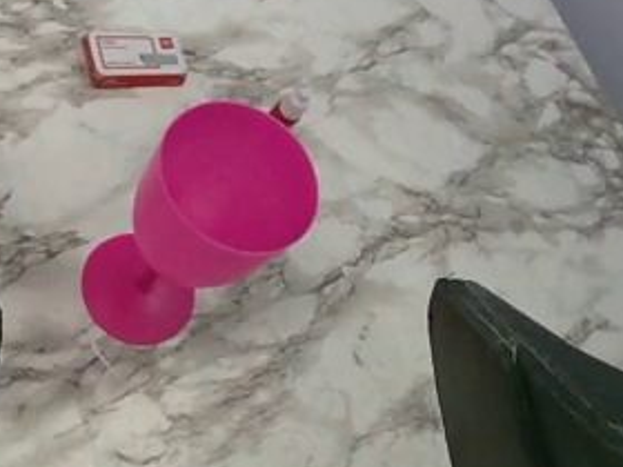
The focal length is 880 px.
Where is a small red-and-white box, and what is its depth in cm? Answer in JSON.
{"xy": [123, 58], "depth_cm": 61.3}
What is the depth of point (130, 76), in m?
0.611
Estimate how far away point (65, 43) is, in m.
0.617
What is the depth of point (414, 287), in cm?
64.9
